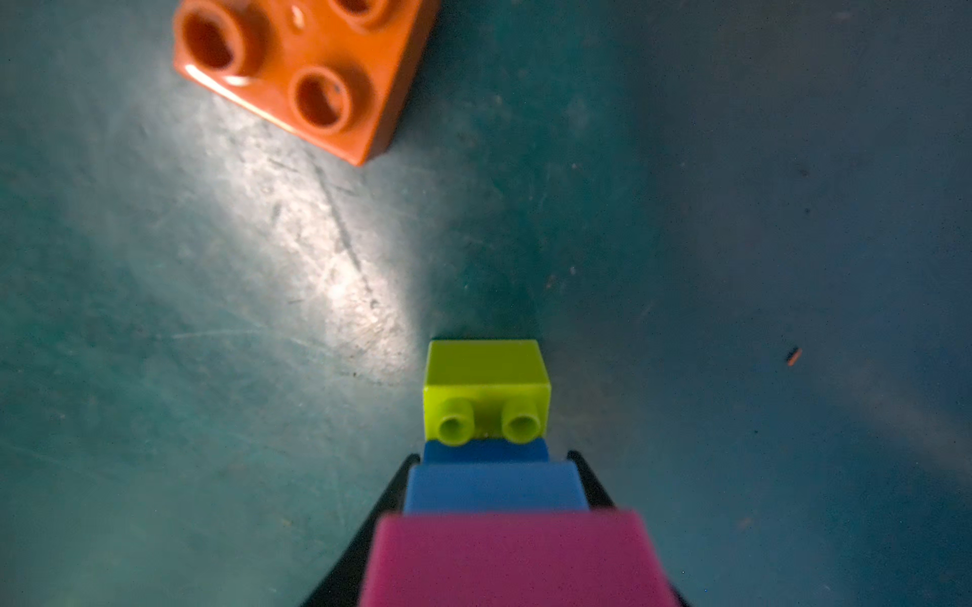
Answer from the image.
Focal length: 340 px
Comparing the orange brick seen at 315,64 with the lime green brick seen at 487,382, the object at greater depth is the lime green brick.
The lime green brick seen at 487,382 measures 0.031 meters across.
